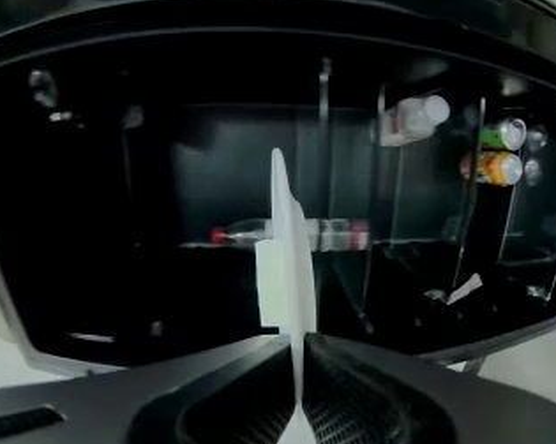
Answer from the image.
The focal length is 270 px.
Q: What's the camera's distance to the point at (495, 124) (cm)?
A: 36.0 centimetres
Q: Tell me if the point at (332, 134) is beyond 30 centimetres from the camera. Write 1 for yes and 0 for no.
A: 1
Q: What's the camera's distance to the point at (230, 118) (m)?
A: 0.469 metres
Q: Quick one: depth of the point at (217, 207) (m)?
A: 0.524 metres
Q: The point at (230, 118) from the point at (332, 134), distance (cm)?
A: 19.3 centimetres
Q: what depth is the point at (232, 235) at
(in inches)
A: 19.6 inches
